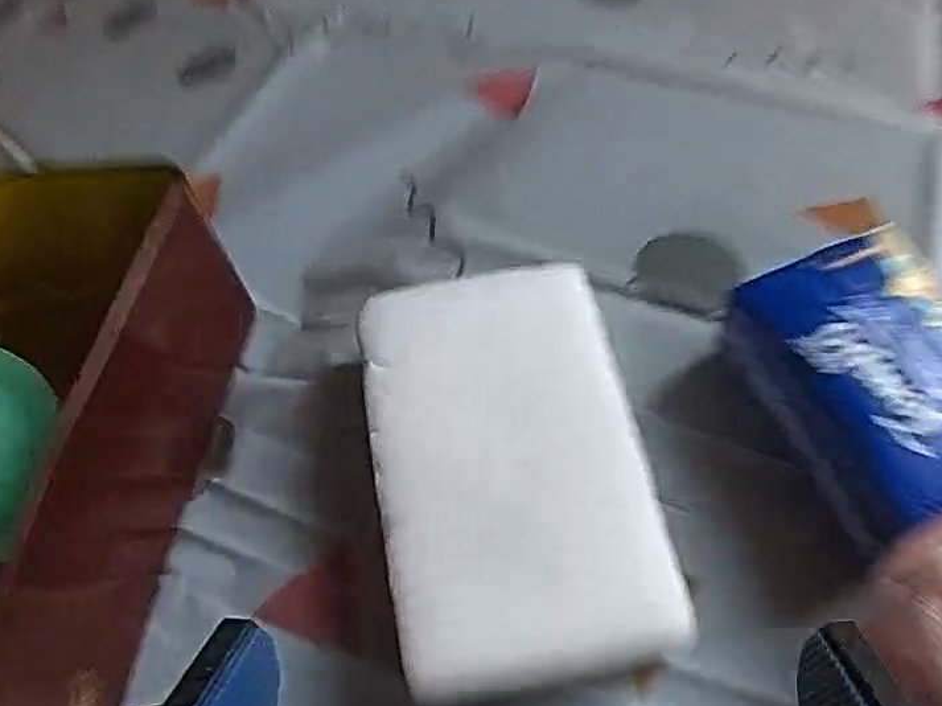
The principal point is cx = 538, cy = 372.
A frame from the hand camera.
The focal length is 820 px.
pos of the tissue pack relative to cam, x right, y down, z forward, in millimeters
(76, -5, 165)
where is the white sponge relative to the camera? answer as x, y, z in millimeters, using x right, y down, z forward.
(-4, 18, 164)
